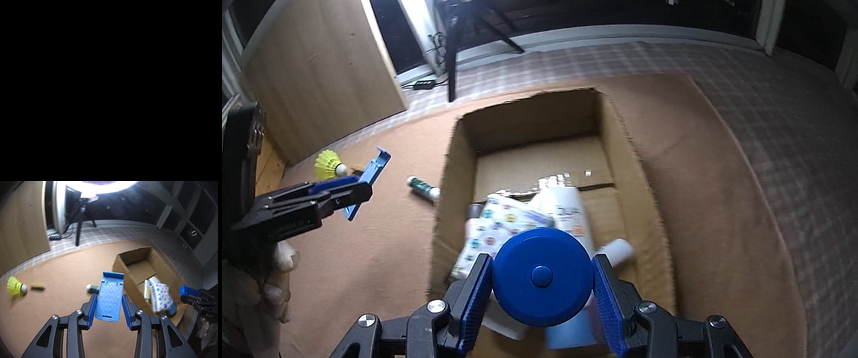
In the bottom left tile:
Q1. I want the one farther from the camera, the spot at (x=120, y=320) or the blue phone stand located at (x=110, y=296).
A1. The spot at (x=120, y=320) is farther.

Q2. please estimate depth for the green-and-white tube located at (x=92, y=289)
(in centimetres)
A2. Close to 20.8cm.

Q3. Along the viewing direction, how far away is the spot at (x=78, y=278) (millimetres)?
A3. The camera is 230mm from the spot at (x=78, y=278).

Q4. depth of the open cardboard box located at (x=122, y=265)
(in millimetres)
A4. I'd say 205mm.

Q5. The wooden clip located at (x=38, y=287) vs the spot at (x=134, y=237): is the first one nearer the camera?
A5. yes

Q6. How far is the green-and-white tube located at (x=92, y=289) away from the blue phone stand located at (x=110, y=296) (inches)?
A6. 3.9in or so.

